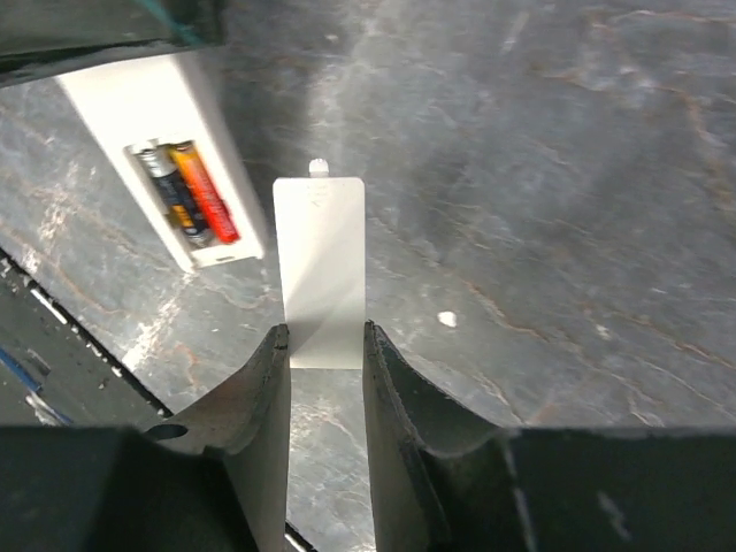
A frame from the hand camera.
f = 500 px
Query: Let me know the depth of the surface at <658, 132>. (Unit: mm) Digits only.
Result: 159
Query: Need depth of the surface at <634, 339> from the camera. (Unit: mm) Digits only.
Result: 182
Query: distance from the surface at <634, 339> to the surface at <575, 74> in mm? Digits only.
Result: 94
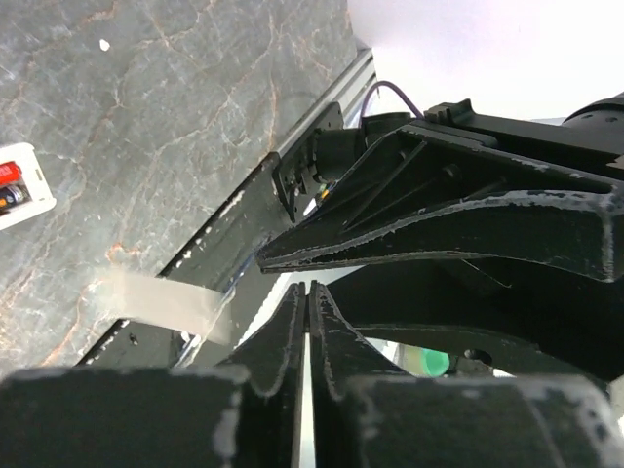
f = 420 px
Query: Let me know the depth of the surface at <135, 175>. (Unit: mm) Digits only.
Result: 292
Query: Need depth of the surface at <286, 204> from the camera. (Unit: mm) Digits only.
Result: 474
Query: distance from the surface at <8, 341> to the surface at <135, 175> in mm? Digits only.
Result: 127
